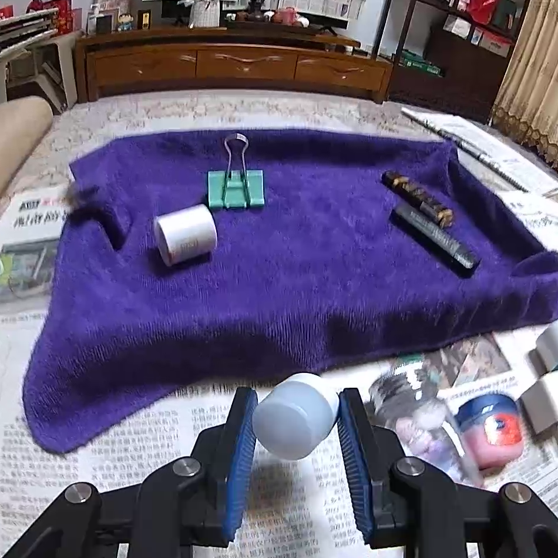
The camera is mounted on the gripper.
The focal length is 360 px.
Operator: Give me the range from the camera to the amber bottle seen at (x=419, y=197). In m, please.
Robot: 0.296
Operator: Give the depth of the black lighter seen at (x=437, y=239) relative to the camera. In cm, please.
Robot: 25.4
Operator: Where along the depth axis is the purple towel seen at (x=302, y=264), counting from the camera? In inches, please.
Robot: 8.9
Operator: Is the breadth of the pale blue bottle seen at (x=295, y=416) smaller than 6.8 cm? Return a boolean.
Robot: True
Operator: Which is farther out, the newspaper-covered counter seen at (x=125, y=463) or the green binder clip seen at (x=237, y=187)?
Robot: green binder clip
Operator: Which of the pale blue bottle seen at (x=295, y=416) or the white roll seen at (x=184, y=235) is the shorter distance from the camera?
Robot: pale blue bottle
